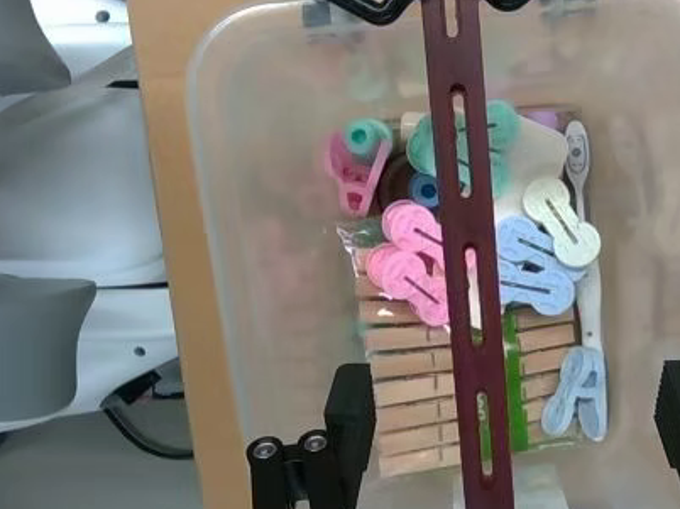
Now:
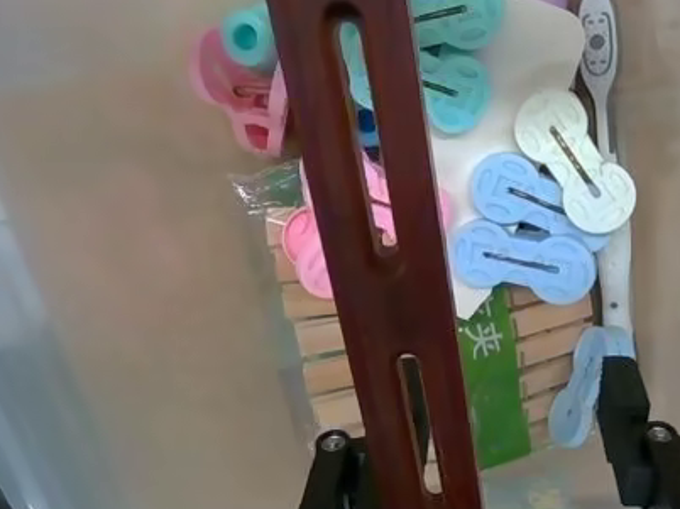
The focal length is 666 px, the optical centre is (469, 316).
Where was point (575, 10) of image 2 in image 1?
[563, 132]
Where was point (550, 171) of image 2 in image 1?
[545, 227]
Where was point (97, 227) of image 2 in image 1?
[234, 261]
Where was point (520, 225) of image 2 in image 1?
[525, 263]
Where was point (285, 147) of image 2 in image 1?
[370, 209]
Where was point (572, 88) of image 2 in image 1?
[560, 177]
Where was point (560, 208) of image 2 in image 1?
[552, 252]
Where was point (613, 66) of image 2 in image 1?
[586, 167]
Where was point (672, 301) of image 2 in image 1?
[632, 333]
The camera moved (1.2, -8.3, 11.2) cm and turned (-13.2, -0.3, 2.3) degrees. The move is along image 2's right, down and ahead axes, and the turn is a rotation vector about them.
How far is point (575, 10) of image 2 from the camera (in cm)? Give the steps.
Match in image 1: (563, 132)
Lens distortion: small
Corrected for the turn = (563, 132) rotated by (13.2, 0.3, -2.3) degrees = (565, -52)
Parallax in y = -52 - 10 = -62 px
Pixels from centre = -52 - 316 = -368 px
Depth = (focal length · move down - pixels from centre · move ahead) / parallax = (666 · (-8.3) - (-368) · 11.2) / (-62) = (-5527.8 - (-4121.6)) / (-62) = -1406.2 / (-62) = 22.7 cm
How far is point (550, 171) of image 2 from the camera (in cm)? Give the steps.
Match in image 1: (545, 227)
Lens distortion: small
Corrected for the turn = (545, 227) rotated by (13.2, 0.3, -2.3) degrees = (546, 59)
Parallax in y = 59 - 171 = -112 px
Pixels from centre = 59 - 316 = -257 px
Depth = (focal length · move down - pixels from centre · move ahead) / parallax = (666 · (-8.3) - (-257) · 11.2) / (-112) = (-5527.8 - (-2878.4)) / (-112) = -2649.4 / (-112) = 23.7 cm
